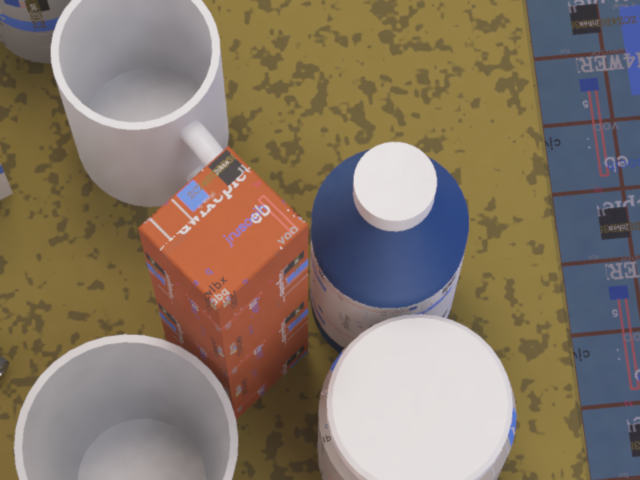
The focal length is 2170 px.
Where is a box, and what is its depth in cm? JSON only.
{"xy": [231, 277], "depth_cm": 74.9}
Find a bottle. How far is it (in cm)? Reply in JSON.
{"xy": [384, 241], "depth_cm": 80.4}
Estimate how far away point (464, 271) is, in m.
0.945
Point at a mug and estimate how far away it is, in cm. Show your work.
Position in the image: (141, 84)
Edges: (65, 108), (224, 92)
Size in the image = sqrt((224 - 65)^2 + (108 - 92)^2) = 160 px
Real size: about 6.7 cm
Depth = focal length * real size / size in the image = 2170 * 6.7 / 160 = 90.9 cm
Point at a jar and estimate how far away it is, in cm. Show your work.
Position in the image: (415, 405)
Edges: (320, 397), (513, 397)
Size in the image = 513 - 320 = 193 px
Real size: about 7.6 cm
Depth = focal length * real size / size in the image = 2170 * 7.6 / 193 = 85.5 cm
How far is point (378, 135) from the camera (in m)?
0.963
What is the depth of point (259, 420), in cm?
92.6
